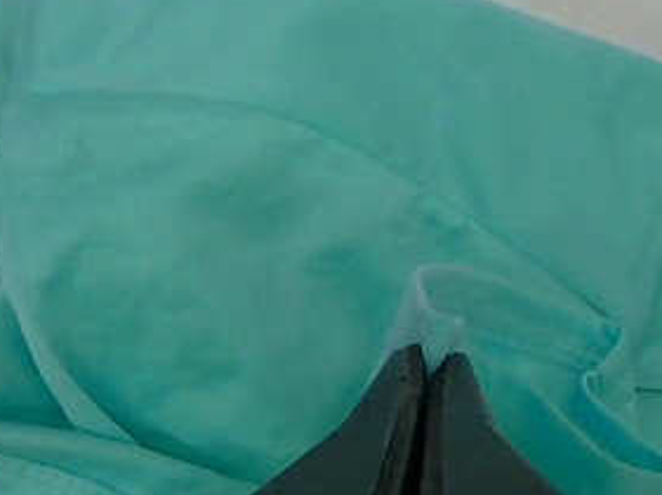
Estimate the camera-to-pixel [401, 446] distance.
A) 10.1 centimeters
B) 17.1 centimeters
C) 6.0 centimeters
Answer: A) 10.1 centimeters
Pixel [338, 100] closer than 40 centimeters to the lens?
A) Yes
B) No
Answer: A) Yes
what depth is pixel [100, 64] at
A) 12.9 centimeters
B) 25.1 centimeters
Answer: B) 25.1 centimeters
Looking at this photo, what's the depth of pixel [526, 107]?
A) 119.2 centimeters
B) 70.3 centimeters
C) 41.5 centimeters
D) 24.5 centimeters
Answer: D) 24.5 centimeters
